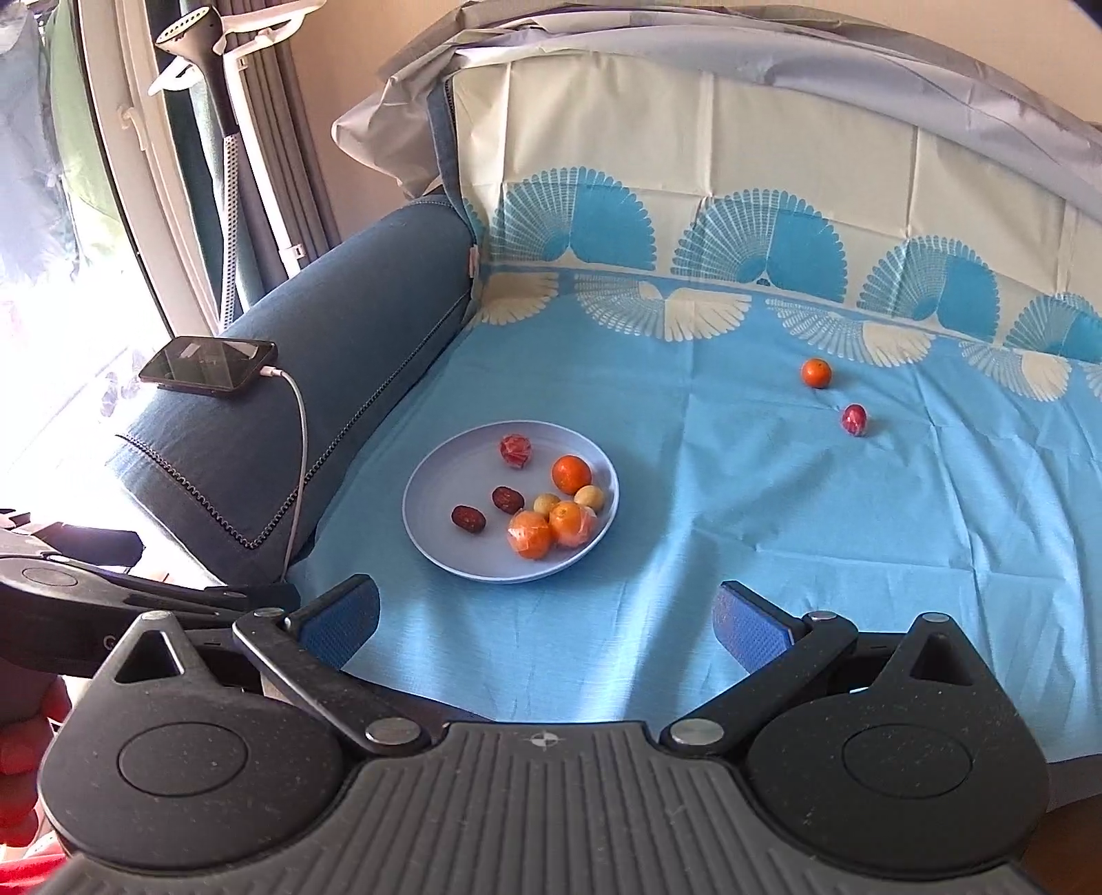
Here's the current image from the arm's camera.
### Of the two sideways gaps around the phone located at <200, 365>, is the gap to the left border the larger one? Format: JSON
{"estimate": "no"}

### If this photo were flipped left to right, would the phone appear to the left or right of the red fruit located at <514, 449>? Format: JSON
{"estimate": "right"}

